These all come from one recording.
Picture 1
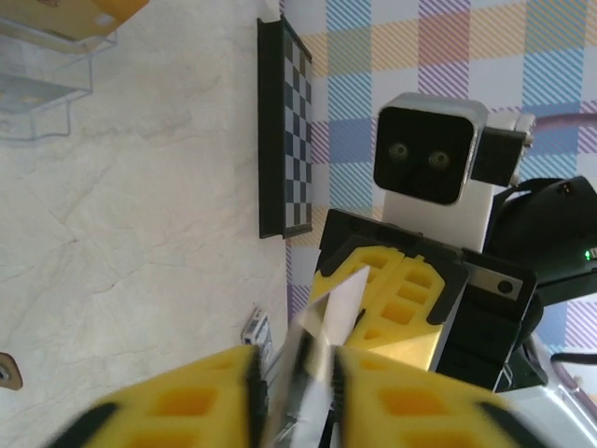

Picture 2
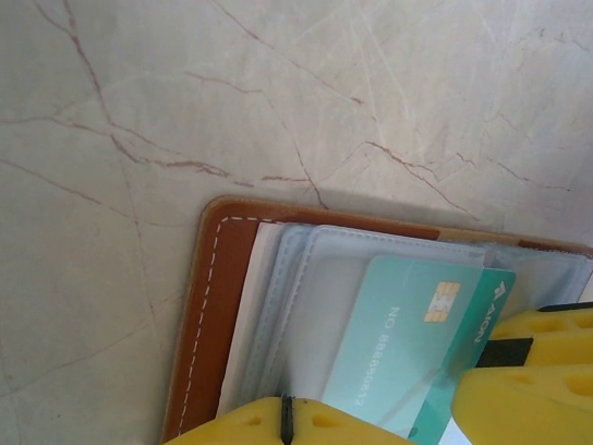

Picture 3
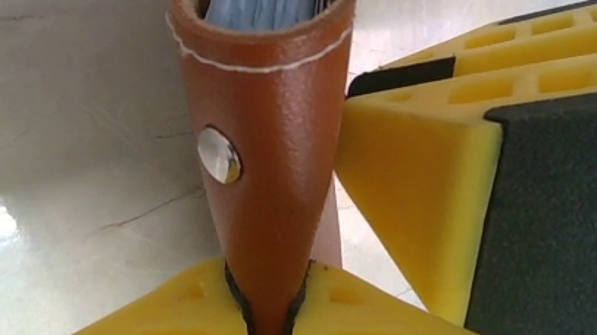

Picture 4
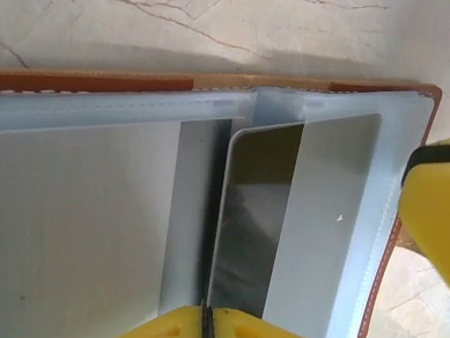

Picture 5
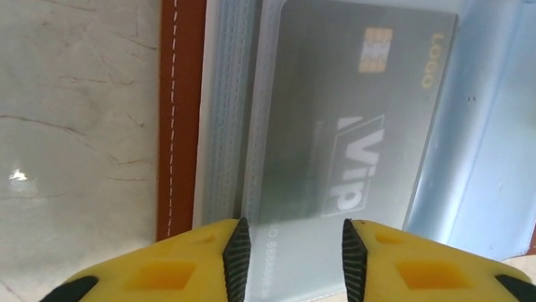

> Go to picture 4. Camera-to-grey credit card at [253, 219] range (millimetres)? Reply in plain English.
Roughly 112 millimeters from the viewpoint.
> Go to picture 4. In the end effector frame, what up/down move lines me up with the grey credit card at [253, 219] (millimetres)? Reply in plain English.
Around 11 millimeters up, I think.
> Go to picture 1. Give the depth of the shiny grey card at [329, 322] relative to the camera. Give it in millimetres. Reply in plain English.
About 101 millimeters from the camera.
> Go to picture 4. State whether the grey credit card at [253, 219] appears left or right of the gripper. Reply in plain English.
right
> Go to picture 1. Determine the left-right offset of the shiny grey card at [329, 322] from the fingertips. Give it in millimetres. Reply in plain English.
It's 9 millimeters to the right.
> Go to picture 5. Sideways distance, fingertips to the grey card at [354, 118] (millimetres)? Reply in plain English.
Probably 16 millimeters to the right.
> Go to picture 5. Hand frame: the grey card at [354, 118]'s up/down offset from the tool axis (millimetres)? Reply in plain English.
Moving 25 millimeters up aligns it.
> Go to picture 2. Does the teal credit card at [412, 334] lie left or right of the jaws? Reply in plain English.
Should be right.
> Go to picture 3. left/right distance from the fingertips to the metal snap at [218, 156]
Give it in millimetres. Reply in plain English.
I'd say 6 millimeters to the left.
